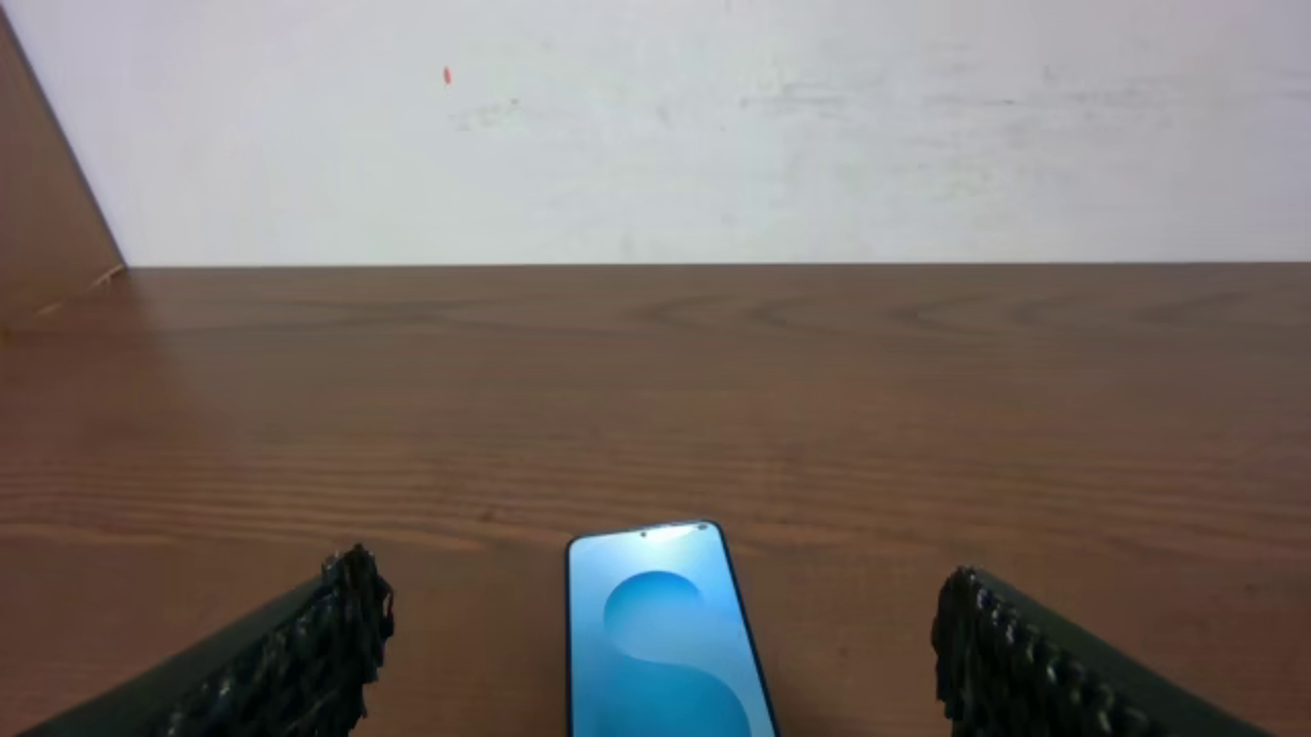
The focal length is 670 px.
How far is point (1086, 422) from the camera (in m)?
0.40
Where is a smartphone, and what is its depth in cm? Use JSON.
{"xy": [666, 678], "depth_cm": 25.4}
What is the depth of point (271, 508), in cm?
35.1
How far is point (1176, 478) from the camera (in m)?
0.35
